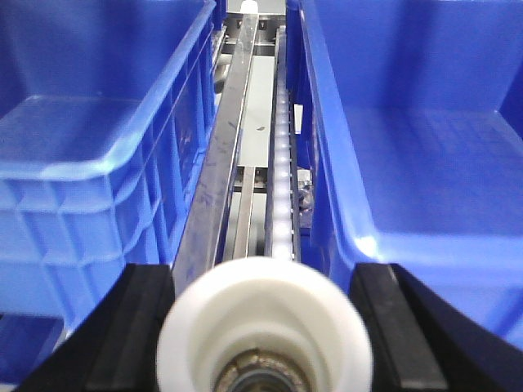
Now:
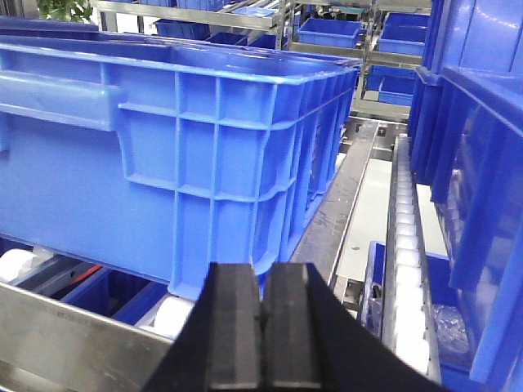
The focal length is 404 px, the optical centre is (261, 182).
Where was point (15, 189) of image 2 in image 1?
out of view
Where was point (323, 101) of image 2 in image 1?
[175, 99]
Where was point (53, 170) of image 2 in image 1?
out of view
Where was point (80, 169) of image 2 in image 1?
out of view
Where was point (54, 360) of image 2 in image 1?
out of view
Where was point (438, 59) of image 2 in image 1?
out of view
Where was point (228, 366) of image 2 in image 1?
on the gripper
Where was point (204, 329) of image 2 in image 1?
on the gripper
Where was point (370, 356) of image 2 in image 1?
on the gripper
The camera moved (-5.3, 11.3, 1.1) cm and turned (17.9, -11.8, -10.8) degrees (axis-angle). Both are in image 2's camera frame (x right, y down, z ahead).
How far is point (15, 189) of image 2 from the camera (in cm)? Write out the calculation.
Match in image 1: out of view, so can't triangulate
Estimated depth ≈ 32.0 cm
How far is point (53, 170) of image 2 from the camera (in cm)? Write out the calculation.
Match in image 1: out of view, so can't triangulate
Estimated depth ≈ 30.0 cm
